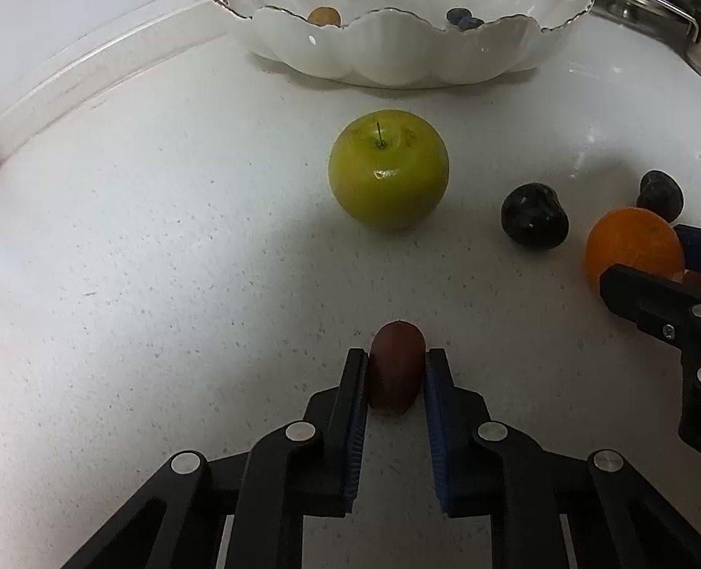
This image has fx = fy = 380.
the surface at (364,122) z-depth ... 0.137 m
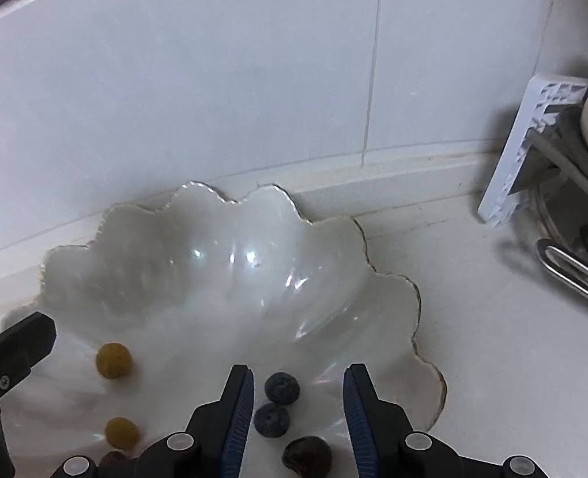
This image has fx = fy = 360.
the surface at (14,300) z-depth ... 0.274 m
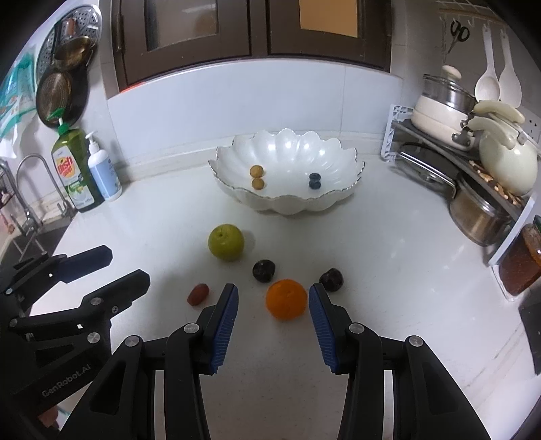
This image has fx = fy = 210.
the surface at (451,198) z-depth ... 0.389 m
